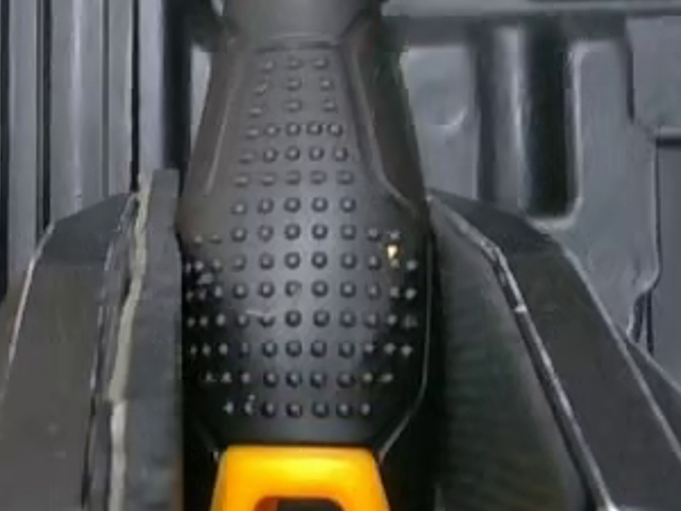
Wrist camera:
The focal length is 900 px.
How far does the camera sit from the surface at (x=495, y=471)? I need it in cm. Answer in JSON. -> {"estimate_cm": 7.2}
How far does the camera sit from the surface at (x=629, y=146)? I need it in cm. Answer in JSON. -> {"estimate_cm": 12.3}
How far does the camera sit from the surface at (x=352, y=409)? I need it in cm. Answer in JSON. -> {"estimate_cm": 7.8}
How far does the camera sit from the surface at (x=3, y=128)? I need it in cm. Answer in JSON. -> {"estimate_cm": 10.9}
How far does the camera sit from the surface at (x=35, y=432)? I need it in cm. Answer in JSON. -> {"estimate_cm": 5.8}
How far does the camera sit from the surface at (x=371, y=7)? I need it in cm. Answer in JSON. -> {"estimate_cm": 9.5}
